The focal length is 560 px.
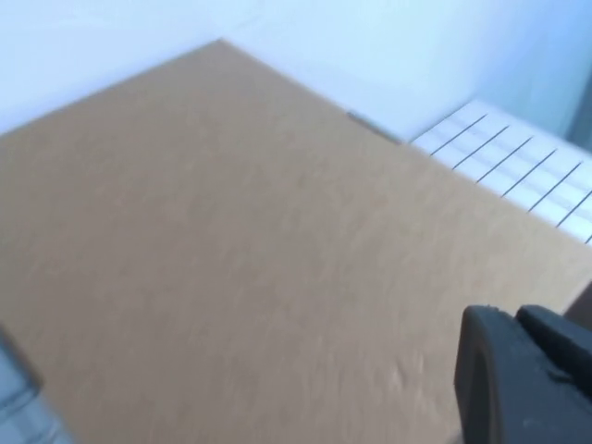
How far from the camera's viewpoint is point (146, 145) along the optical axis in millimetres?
414

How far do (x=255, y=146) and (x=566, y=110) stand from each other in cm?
106.9

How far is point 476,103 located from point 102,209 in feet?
2.190

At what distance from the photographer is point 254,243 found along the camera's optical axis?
0.351m

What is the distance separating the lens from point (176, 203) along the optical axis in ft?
1.226

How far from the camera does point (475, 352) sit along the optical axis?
10.4 centimetres

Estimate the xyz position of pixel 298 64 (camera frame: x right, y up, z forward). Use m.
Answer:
(0.009, 0.177, 0.600)

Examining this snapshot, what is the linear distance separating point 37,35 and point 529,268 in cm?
36.9

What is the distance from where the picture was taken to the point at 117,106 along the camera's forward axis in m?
0.446

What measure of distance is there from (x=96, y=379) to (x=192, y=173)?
0.160 meters

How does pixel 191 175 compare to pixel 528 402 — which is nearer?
pixel 528 402

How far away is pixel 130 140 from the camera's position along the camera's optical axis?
0.418 meters

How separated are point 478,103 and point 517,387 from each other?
2.797ft

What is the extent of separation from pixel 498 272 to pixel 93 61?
338 millimetres

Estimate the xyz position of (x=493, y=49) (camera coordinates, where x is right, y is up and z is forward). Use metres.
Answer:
(0.314, 0.279, 0.875)

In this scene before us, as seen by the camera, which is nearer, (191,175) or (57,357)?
(57,357)

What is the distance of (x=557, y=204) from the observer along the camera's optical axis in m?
0.718

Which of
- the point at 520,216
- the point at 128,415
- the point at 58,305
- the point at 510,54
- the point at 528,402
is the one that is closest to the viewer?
the point at 528,402

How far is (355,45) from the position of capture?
2.129 feet

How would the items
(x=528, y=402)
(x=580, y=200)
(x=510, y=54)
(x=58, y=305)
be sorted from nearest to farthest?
1. (x=528, y=402)
2. (x=58, y=305)
3. (x=580, y=200)
4. (x=510, y=54)

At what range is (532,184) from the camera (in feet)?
2.442

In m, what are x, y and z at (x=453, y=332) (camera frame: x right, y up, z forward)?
(0.089, -0.056, 0.305)
